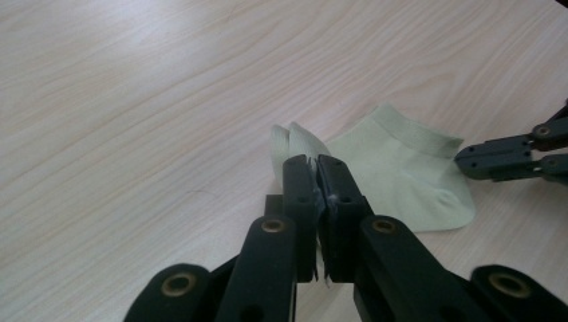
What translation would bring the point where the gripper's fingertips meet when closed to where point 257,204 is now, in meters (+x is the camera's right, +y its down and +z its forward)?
(-0.027, 0.022, 0.076)

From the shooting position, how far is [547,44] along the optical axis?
29.5cm

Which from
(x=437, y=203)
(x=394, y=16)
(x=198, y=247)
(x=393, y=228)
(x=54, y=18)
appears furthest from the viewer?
(x=394, y=16)

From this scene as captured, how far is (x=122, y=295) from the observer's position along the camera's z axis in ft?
0.523

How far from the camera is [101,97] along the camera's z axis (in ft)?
0.679

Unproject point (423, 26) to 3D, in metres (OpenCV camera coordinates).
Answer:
(0.138, -0.131, 0.281)

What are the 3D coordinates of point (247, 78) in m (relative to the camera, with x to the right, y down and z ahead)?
(-0.028, -0.065, 0.230)

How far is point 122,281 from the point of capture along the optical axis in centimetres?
16.2

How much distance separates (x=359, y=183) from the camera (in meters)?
0.199

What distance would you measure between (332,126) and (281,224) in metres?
0.158

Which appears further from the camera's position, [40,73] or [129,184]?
[40,73]

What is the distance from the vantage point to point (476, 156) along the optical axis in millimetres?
185

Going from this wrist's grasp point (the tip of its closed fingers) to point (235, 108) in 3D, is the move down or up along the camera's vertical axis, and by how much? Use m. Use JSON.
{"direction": "up", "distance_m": 0.046}

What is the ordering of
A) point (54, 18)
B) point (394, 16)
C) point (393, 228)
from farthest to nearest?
point (394, 16)
point (54, 18)
point (393, 228)

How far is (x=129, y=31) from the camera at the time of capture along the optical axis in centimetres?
23.3

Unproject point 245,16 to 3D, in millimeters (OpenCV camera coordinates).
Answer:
(-33, -128, 257)

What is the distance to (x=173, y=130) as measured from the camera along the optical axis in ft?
0.668

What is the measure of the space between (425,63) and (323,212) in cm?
23.2

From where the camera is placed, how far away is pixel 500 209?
20.8 centimetres

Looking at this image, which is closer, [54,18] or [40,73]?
[40,73]

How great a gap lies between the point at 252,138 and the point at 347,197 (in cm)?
13.6

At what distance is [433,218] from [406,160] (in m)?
0.043

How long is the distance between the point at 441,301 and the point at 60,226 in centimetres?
19.9

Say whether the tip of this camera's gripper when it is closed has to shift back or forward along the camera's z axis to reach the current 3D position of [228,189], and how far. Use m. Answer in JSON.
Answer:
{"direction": "forward", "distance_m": 0.078}

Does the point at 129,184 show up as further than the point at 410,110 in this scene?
No

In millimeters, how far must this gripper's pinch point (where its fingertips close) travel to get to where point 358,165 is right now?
101

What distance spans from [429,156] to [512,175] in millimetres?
50
